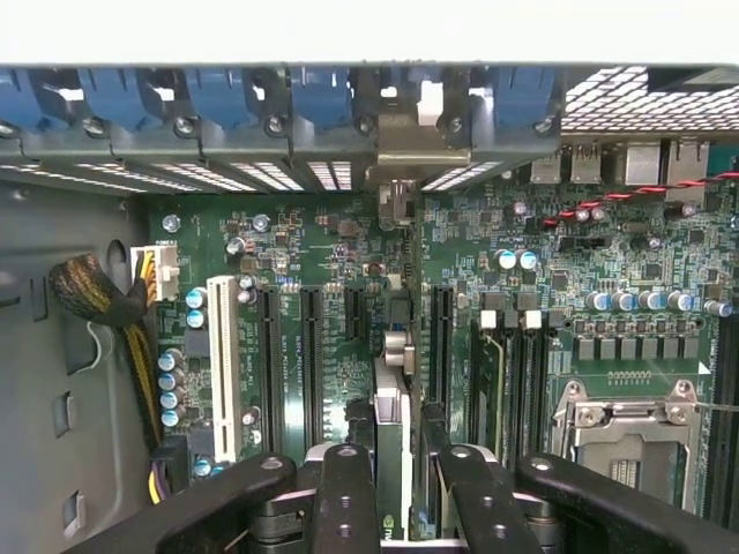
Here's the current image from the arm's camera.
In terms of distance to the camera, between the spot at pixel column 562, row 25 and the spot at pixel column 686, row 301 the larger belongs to the spot at pixel column 686, row 301.
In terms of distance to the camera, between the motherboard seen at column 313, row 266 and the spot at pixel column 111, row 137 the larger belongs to the motherboard seen at column 313, row 266.
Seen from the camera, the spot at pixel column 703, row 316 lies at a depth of 22.2 cm.
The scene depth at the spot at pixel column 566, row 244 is 21.4 cm.
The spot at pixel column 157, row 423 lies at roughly 21.5 cm from the camera.
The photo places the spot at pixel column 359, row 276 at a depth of 21.5 cm.
